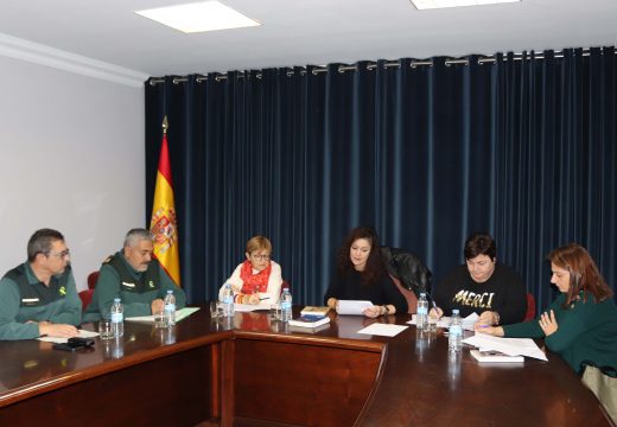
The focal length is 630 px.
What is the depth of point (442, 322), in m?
3.40
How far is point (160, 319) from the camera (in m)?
3.45
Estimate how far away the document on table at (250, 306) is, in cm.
396.9
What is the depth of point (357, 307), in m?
3.70
